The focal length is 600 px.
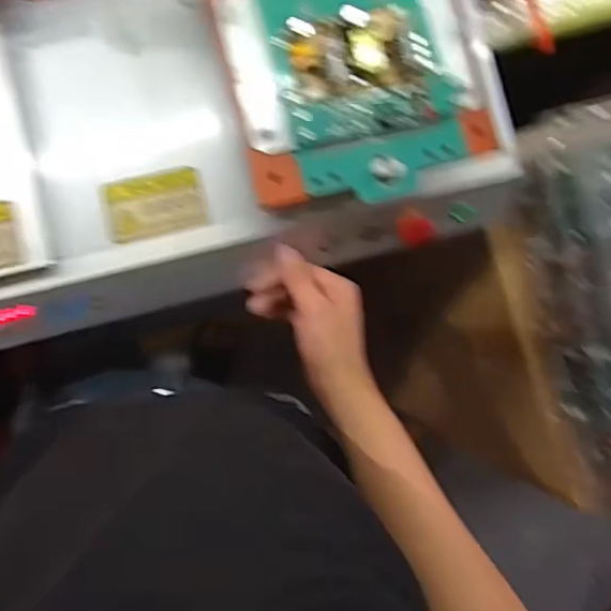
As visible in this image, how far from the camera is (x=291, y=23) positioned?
0.427 meters

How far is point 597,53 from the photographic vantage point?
4.329 ft

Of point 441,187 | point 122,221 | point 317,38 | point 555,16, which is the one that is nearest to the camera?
point 317,38

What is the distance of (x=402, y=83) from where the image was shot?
0.459 meters

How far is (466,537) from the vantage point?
0.470 metres

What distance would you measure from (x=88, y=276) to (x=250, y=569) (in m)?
0.261

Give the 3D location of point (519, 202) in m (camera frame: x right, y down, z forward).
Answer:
(0.214, -0.107, 0.635)

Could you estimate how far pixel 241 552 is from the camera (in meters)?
0.347

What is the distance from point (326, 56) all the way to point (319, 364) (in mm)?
242

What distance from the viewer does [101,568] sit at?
31.7 cm

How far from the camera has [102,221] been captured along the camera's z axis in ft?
1.572

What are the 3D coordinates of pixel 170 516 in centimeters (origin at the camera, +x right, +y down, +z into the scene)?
(-7.6, 11.6, 34.1)

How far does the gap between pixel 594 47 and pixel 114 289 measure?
1.240 m

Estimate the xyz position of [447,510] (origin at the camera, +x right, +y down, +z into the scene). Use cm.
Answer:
(10.2, 15.0, 47.6)

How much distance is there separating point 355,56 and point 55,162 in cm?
25.1

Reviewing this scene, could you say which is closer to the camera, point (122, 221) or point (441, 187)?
point (122, 221)

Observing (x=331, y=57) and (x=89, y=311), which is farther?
(x=89, y=311)

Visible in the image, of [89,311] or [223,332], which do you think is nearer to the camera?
[89,311]

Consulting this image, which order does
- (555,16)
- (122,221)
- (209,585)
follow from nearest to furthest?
1. (209,585)
2. (122,221)
3. (555,16)

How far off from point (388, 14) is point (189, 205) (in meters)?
0.219

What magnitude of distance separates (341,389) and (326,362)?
24 millimetres

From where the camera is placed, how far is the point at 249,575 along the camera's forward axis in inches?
13.59

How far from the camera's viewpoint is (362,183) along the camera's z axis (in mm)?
467
